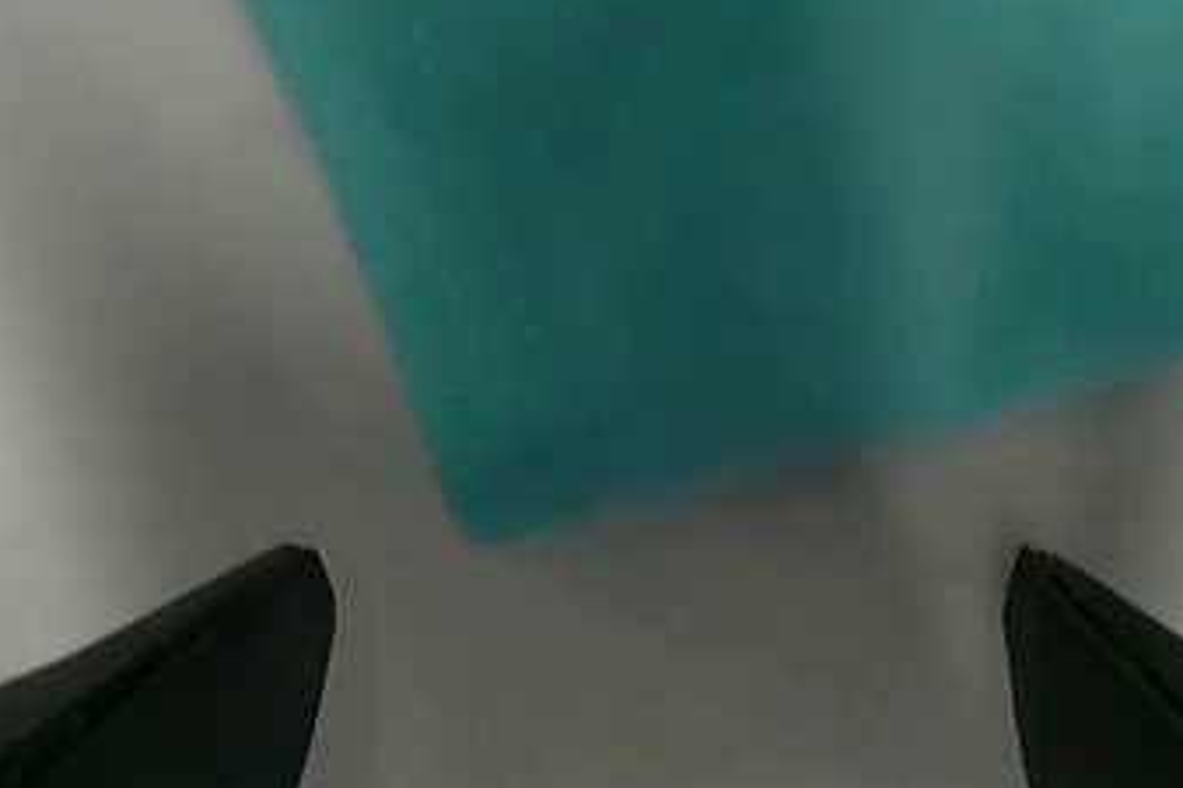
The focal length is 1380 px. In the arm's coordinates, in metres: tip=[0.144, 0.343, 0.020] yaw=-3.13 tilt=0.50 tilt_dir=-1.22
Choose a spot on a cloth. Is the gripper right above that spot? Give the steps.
Cloth: pixel (841, 8)
Spot straight below the gripper: (676, 554)
Gap right in the picture ≈ 0.017 m
Gap up in the picture ≈ 0.061 m
Picture right, in the arm's axes = (cos(yaw), sin(yaw)) = (cos(-3.13), sin(-3.13)) = (-1.000, -0.012)
Picture up, in the arm's axes = (-sin(yaw), cos(yaw)) = (0.012, -1.000)
Move = gap right * picture right + gap up * picture up = 0.017 * (-1.000, -0.012) + 0.061 * (0.012, -1.000) = (-0.016, -0.061) m
New position = tip + move = (0.144, 0.343) + (-0.016, -0.061) = (0.128, 0.282) m
Distance to move = sqrt((-0.016)^2 + (-0.061)^2) = 0.063 m
Lined up (within 0.02 m)? 0.063 >= 0.02, so no
